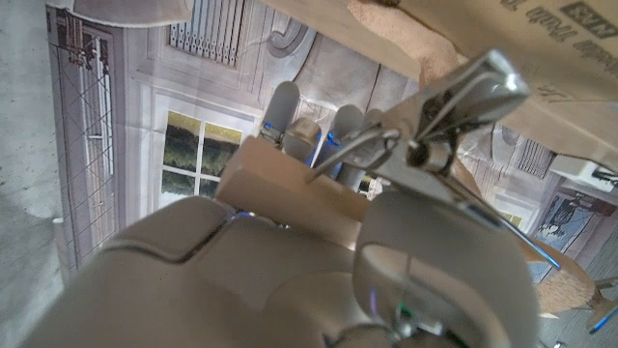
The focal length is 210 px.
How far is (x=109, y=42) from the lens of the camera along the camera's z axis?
0.411 m

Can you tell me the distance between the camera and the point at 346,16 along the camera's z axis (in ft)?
1.115

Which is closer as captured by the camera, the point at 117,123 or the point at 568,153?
the point at 117,123

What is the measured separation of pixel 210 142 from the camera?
51.0cm

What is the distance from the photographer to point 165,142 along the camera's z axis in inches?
19.76

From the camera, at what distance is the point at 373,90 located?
19.92 inches

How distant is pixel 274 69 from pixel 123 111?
1.109 feet

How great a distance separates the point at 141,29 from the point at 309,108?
14.01 inches

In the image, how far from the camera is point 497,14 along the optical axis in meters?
0.118

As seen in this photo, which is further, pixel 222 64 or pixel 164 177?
pixel 164 177

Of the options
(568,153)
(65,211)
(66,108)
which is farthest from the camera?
(568,153)

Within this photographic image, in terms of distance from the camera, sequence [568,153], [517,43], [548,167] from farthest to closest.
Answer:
[548,167], [568,153], [517,43]

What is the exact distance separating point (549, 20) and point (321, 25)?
37.3 cm

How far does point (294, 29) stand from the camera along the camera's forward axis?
45.5 cm

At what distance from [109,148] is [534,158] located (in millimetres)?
1109

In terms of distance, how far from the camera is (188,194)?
553 millimetres

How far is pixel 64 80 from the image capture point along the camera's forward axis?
0.420m

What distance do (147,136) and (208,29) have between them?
260 mm

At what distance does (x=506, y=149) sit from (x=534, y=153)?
0.106 meters

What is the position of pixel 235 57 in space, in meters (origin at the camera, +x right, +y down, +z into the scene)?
(-0.166, -0.245, 0.459)

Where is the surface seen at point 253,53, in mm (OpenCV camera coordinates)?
(-127, -253, 460)

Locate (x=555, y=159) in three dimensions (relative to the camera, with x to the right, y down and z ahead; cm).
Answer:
(71.4, -6.1, 63.1)

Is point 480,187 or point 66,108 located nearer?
point 66,108
